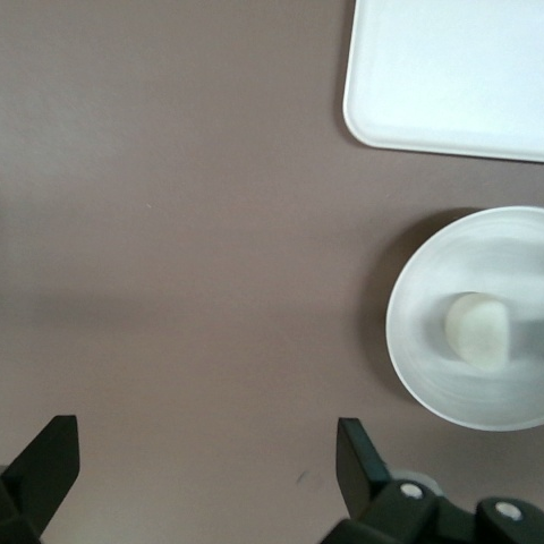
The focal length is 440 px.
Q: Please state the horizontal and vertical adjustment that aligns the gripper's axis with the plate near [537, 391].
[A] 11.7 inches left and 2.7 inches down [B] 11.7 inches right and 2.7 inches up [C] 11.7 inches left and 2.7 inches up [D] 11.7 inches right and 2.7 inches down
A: D
